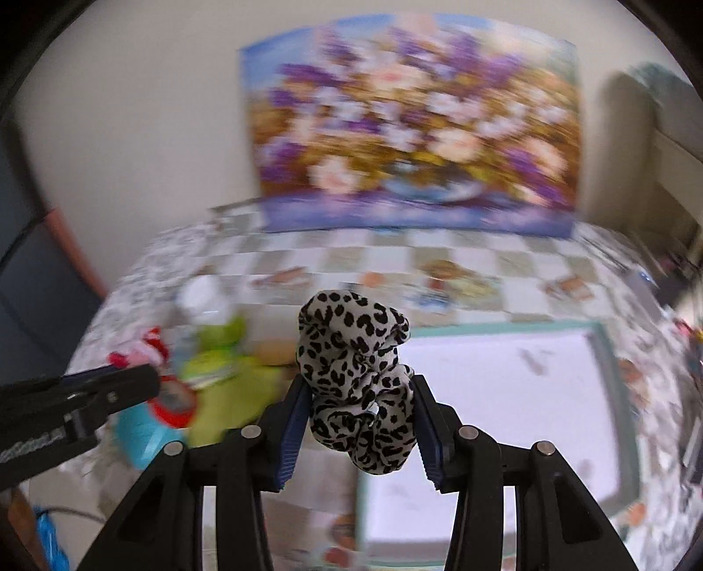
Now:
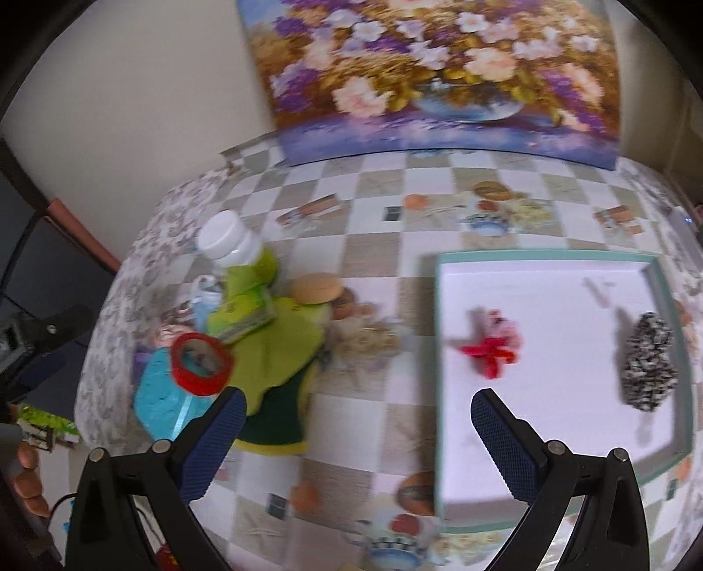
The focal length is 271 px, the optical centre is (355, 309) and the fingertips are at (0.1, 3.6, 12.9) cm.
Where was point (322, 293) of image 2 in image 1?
[281, 355]
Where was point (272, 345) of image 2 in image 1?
[234, 394]
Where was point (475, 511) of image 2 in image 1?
[398, 550]
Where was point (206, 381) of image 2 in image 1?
[176, 416]
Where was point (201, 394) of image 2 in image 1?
[171, 426]
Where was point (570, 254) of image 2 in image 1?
[510, 327]
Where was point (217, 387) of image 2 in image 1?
[186, 422]
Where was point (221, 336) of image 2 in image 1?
[193, 381]
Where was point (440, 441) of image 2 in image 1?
[366, 489]
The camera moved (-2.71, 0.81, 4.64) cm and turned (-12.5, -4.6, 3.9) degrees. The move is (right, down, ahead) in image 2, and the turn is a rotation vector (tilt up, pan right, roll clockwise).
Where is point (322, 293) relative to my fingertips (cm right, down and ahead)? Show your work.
Same point in image 1: (281, 355)
Lens distortion: too large to triangulate
Estimated depth ≈ 25.5 cm
Right of the camera = (x − centre x) × depth ÷ focal length = (322 − 355) × 25.5 ÷ 271 = -3.1 cm
Down from the camera = (y − centre y) × depth ÷ focal length = (293 − 309) × 25.5 ÷ 271 = -1.5 cm
Offset = (right, down, depth) − fingertips = (-3.1, -1.5, 25.5) − (0.1, 3.6, 12.9) = (-3.2, -5.1, 12.6) cm
If I closed now, would that point be between the fingertips? no
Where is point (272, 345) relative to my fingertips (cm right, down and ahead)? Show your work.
Same point in image 1: (234, 394)
Lens distortion: too large to triangulate
Estimated depth ≈ 21.9 cm
Right of the camera ≈ -7.0 cm
Down from the camera ≈ 3.0 cm
Offset = (right, down, depth) − fingertips = (-7.0, 3.0, 21.9) − (0.1, 3.6, 12.9) = (-7.1, -0.6, 9.0) cm
If I closed now, would that point be between the fingertips? no
